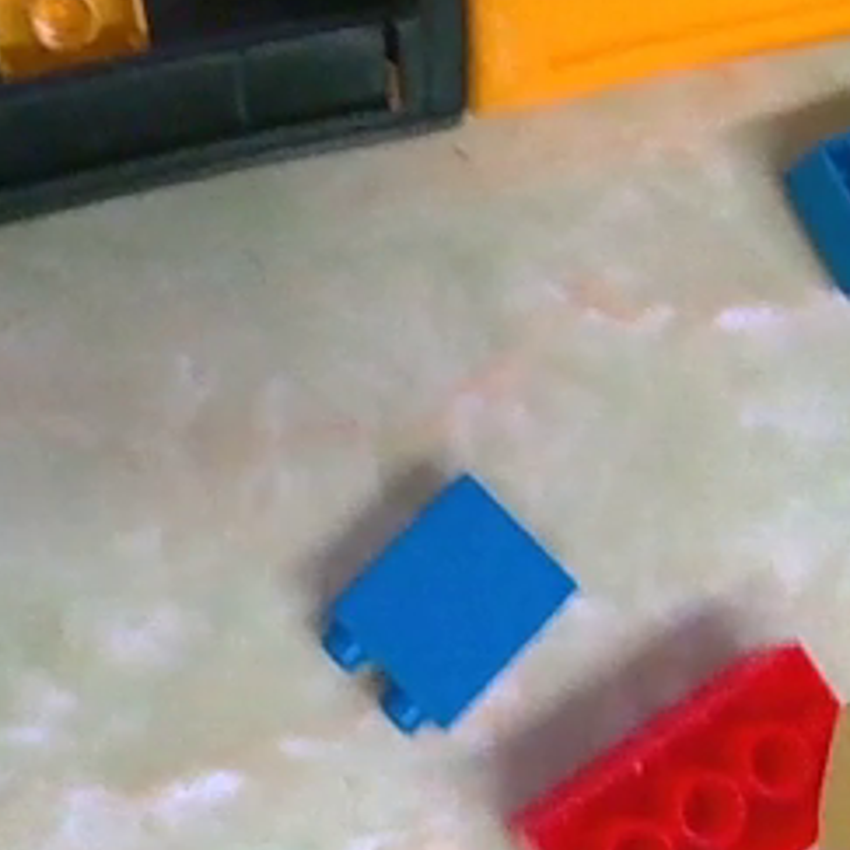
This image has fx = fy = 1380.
If a robot that mixes up left and right were told to grab the one on the left in this view, which of the blue lego at (x=463, y=585) or the red lego at (x=697, y=809) would it grab?
Answer: The red lego.
To push the blue lego at (x=463, y=585) closer to the red lego at (x=697, y=809), which way in the camera image should the gripper shove it, right or left?
Answer: Right.
To drag a selection box from the center of the blue lego at (x=463, y=585) to the center of the red lego at (x=697, y=809) in top-origin pixel coordinates, would the y displacement be positive or negative?
Answer: Positive.
